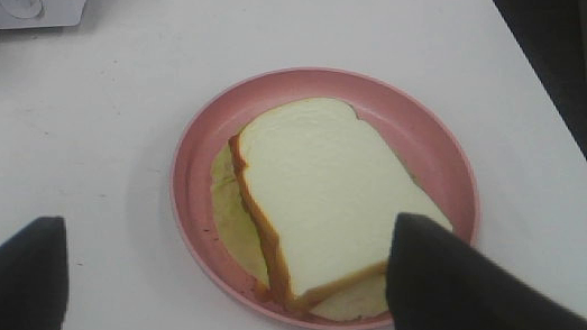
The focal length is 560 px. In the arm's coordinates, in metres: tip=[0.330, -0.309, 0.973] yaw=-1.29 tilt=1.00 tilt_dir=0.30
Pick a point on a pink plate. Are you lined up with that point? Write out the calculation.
Pink plate: pixel (423, 143)
Going straight down, the gripper lands: below the image
Error right in the image ≈ 0.145 m
Error up in the image ≈ 0.182 m
Image right, in the arm's axes = (cos(yaw), sin(yaw)) = (cos(-1.29), sin(-1.29)) = (0.277, -0.961)
Image up, in the arm's axes = (-sin(yaw), cos(yaw)) = (0.961, 0.277)
Move = error right × image right + error up × image up = 0.145 × (0.277, -0.961) + 0.182 × (0.961, 0.277) = (0.215, -0.089) m
Goal = tip + move = (0.330, -0.309) + (0.215, -0.089) = (0.545, -0.398) m
Length of the move = √(0.215² + (-0.089)²) = 0.233 m
Lined up (within 0.02 m)? 0.233 ≥ 0.02, so no
